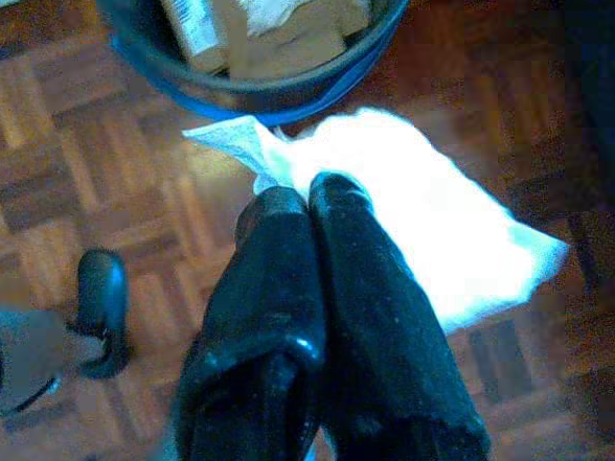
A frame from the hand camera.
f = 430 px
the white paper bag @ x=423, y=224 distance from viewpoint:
117 millimeters
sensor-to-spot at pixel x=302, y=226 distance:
68 millimeters
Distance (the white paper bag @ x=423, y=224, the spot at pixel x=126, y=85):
636 millimeters
